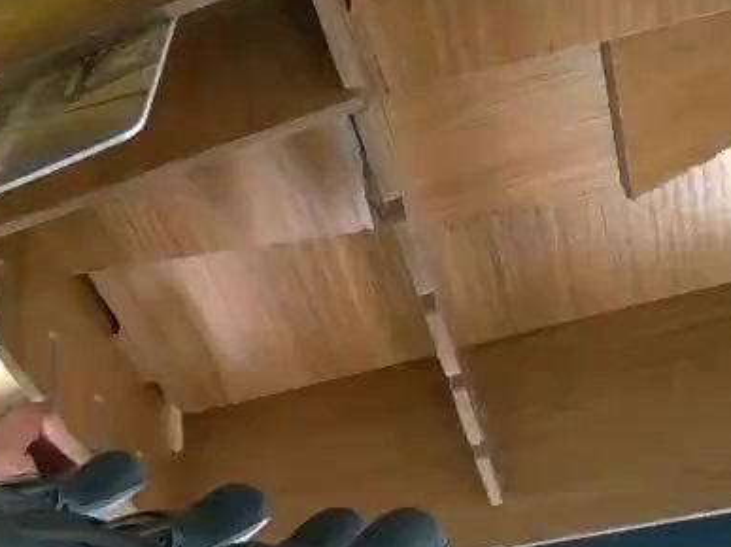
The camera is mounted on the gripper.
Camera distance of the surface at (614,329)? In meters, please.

about 0.25 m

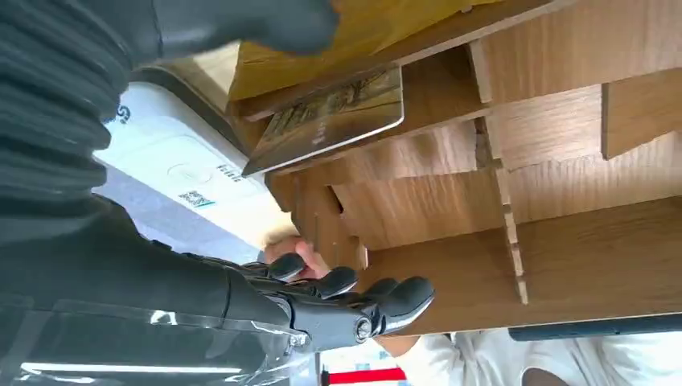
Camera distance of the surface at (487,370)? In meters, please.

about 0.73 m

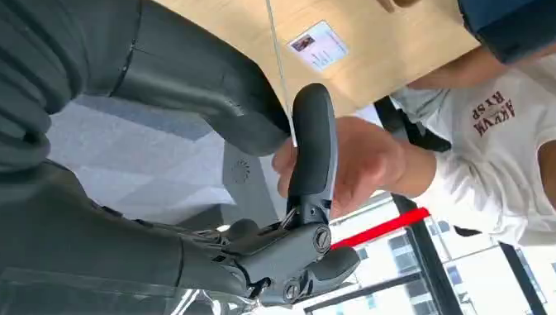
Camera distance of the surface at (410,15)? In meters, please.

about 0.45 m

